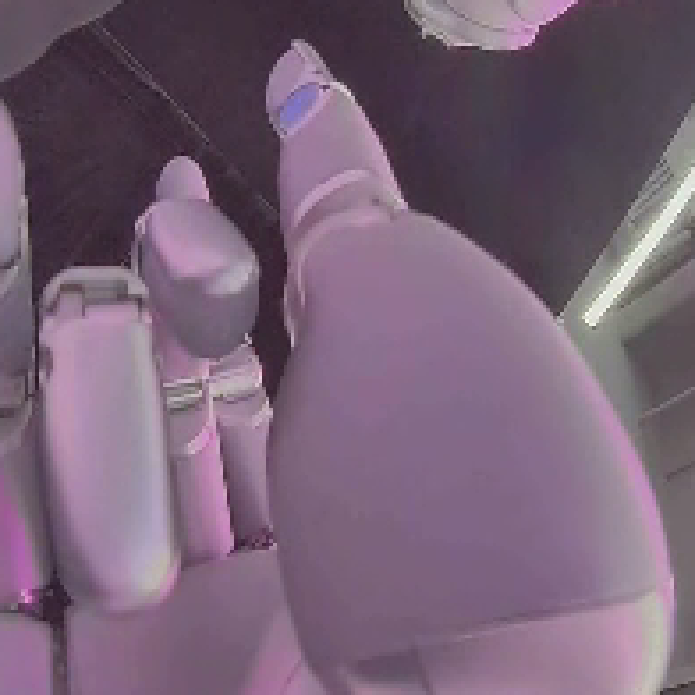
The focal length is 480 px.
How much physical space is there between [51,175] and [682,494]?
10.540ft

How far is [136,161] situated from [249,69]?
268 millimetres

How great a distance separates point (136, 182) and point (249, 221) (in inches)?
8.20

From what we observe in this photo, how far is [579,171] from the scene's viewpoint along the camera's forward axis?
3.763 feet

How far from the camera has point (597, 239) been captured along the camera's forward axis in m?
1.24

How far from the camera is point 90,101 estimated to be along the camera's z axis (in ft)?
2.20

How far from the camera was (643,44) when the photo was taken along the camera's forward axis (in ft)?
3.33

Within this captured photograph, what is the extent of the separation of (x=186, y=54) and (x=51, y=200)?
32.2 centimetres

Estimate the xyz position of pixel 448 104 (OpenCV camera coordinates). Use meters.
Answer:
(0.232, -0.430, 1.001)

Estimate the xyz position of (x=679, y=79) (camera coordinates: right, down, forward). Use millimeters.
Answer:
(941, -560, 1069)

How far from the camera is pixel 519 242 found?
47.78 inches

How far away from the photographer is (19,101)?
586 mm

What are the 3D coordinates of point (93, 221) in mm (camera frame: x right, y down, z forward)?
(-409, -155, 693)

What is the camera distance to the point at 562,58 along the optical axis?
1.00 metres

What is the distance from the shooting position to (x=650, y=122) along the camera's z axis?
3.644 ft

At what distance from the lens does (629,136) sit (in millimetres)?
1120
